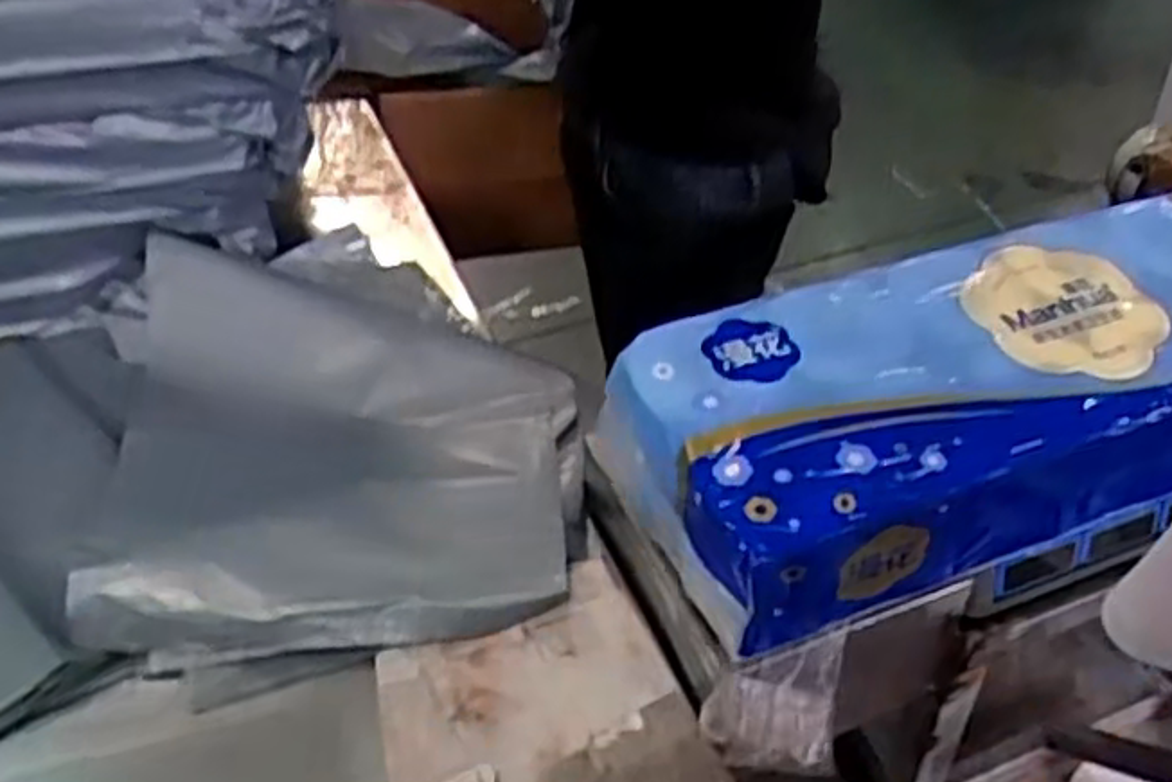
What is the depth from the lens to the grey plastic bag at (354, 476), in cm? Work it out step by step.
Opposite edges: (103, 499), (580, 499)
Real size across the line of sight ≈ 37.9 cm
Size in pixels = 580 - 103 = 477 px
Focal length ≈ 1120 px
Depth = focal length × real size / size in pixels = 1120 × 37.9 / 477 = 89.0 cm
